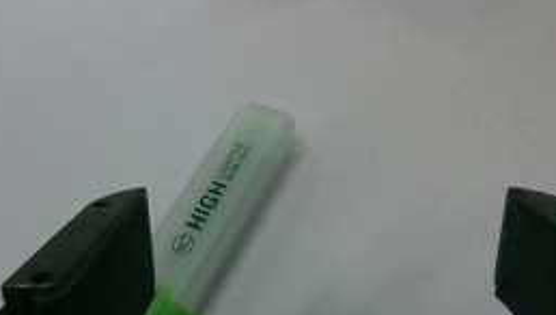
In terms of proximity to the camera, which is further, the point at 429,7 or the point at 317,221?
the point at 429,7

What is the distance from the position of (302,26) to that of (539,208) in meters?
0.17

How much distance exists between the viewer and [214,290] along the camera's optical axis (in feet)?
0.50

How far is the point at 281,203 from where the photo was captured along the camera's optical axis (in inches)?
6.76

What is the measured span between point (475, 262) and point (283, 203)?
2.70 inches

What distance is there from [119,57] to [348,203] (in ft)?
0.46

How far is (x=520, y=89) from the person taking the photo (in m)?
0.20

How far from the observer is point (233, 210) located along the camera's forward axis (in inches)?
6.62

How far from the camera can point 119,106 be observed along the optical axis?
0.21 metres

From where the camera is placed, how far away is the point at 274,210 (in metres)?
0.17

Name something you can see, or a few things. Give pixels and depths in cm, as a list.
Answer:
- highlighter (207, 247): 16.1 cm

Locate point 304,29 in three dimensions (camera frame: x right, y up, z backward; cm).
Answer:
(1.4, 6.3, -23.4)

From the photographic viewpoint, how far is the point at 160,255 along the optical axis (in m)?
0.16

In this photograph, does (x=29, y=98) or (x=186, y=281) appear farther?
(x=29, y=98)

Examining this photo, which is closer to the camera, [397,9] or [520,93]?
[520,93]

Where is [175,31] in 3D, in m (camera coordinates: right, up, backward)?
(-0.052, 0.064, -0.243)

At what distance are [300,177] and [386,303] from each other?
0.186ft

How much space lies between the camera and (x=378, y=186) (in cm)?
17.3
